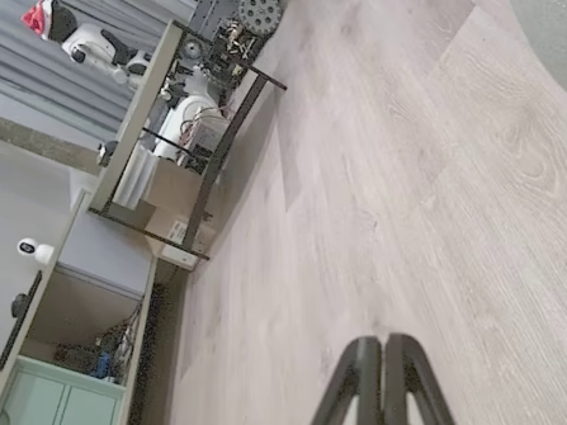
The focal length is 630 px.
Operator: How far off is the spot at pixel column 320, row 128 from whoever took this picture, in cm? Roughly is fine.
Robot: ~191 cm
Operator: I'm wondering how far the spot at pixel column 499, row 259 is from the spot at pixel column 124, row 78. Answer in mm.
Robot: ~3038 mm
